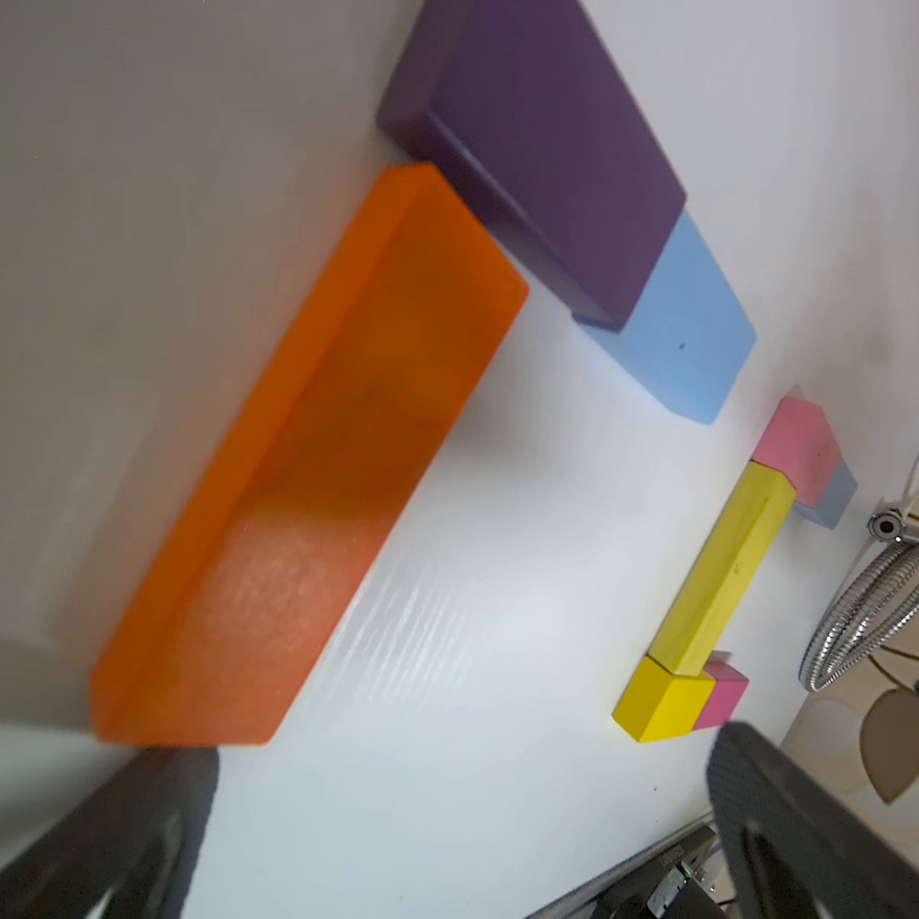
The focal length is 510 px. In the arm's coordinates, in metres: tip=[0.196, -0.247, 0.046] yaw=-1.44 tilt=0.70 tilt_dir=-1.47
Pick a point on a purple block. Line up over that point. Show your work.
Purple block: at (508, 103)
Spot straight below the gripper: (374, 642)
Error right in the picture ≈ 0.024 m
Error up in the picture ≈ 0.097 m
Picture right, in the arm's axes = (cos(yaw), sin(yaw)) = (cos(-1.44), sin(-1.44)) = (0.130, -0.991)
Picture up, in the arm's axes = (-sin(yaw), cos(yaw)) = (0.991, 0.130)
Move = error right · picture right + error up · picture up = 0.024 · (0.130, -0.991) + 0.097 · (0.991, 0.130) = (0.099, -0.011) m
Goal = tip + move = (0.196, -0.247) + (0.099, -0.011) = (0.295, -0.258) m
Distance to move = √(0.099² + (-0.011)²) = 0.100 m
Lined up before moving (within 0.02 m)? 0.100 ≥ 0.02, so no
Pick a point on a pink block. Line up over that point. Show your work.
Pink block: at (799, 448)
Spot straight below the gripper: (374, 642)
Error right in the picture ≈ 0.184 m
Error up in the picture ≈ -0.006 m, ignoring height (the point only appears above the landing spot because of the viewpoint)
Picture right, in the arm's axes = (cos(yaw), sin(yaw)) = (cos(-1.44), sin(-1.44)) = (0.130, -0.991)
Picture up, in the arm's axes = (-sin(yaw), cos(yaw)) = (0.991, 0.130)
Move = error right · picture right + error up · picture up = 0.184 · (0.130, -0.991) + (-0.006) · (0.991, 0.130) = (0.018, -0.183) m
Goal = tip + move = (0.196, -0.247) + (0.018, -0.183) = (0.214, -0.430) m
Distance to move = √(0.018² + (-0.183)²) = 0.184 m
Lined up before moving (within 0.02 m)? 0.184 ≥ 0.02, so no
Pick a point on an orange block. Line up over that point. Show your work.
Orange block: at (411, 308)
Spot straight below the gripper: (374, 642)
Error right in the picture ≈ 0.006 m
Error up in the picture ≈ 0.071 m
Picture right, in the arm's axes = (cos(yaw), sin(yaw)) = (cos(-1.44), sin(-1.44)) = (0.130, -0.991)
Picture up, in the arm's axes = (-sin(yaw), cos(yaw)) = (0.991, 0.130)
Move = error right · picture right + error up · picture up = 0.006 · (0.130, -0.991) + 0.071 · (0.991, 0.130) = (0.071, 0.003) m
Goal = tip + move = (0.196, -0.247) + (0.071, 0.003) = (0.267, -0.244) m
Distance to move = √(0.071² + 0.003²) = 0.071 m
Lined up before moving (within 0.02 m)? 0.071 ≥ 0.02, so no
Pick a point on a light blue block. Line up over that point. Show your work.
Light blue block: at (840, 489)
Spot straight below the gripper: (374, 642)
Error right in the picture ≈ 0.254 m
Error up in the picture ≈ -0.049 m, ignoring height (the point only appears above the landing spot because of the viewpoint)
Picture right, in the arm's axes = (cos(yaw), sin(yaw)) = (cos(-1.44), sin(-1.44)) = (0.130, -0.991)
Picture up, in the arm's axes = (-sin(yaw), cos(yaw)) = (0.991, 0.130)
Move = error right · picture right + error up · picture up = 0.254 · (0.130, -0.991) + (-0.049) · (0.991, 0.130) = (-0.016, -0.258) m
Goal = tip + move = (0.196, -0.247) + (-0.016, -0.258) = (0.180, -0.505) m
Distance to move = √((-0.016)² + (-0.258)²) = 0.258 m
Lined up before moving (within 0.02 m)? 0.258 ≥ 0.02, so no
